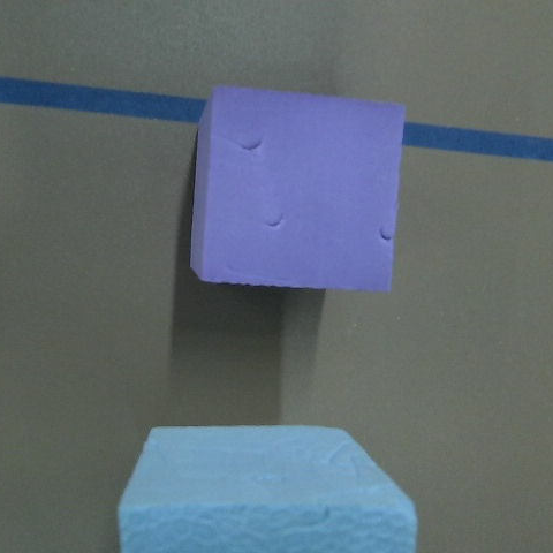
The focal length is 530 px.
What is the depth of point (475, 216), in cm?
23.3
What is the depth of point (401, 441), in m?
0.239
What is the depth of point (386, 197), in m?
0.167
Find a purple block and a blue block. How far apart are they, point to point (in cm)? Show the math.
Purple block: pixel (297, 190), depth: about 16.4 cm
Blue block: pixel (265, 491), depth: about 11.8 cm
Gap across the image: about 7.6 cm
Depth gap = 16.4 - 11.8 = 4.6 cm
Total distance = sqrt(gap across the image^2 + depth gap^2) = sqrt(7.6^2 + 4.6^2) = 8.9 cm
